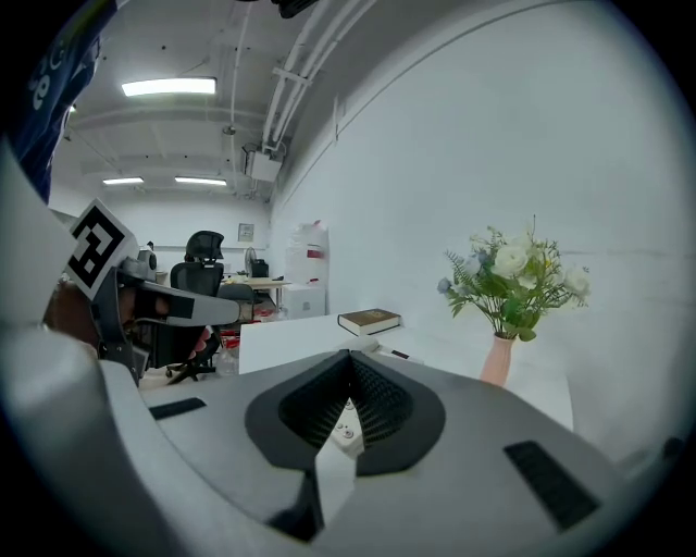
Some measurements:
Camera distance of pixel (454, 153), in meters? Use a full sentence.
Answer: The estimated depth of pixel (454, 153) from the camera is 0.457 m.
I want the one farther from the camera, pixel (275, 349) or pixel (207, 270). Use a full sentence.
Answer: For pixel (275, 349) versus pixel (207, 270), the deeper object is pixel (207, 270).
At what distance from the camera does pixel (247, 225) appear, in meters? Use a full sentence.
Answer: Pixel (247, 225) lies at roughly 4.343 m from the camera.
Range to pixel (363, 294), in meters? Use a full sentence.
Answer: The camera is separated from pixel (363, 294) by 0.905 m.
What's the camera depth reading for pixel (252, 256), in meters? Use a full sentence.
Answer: The camera sees pixel (252, 256) at a depth of 4.186 m.
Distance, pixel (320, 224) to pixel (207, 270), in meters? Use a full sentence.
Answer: The estimated distance from pixel (207, 270) to pixel (320, 224) is 0.920 m.
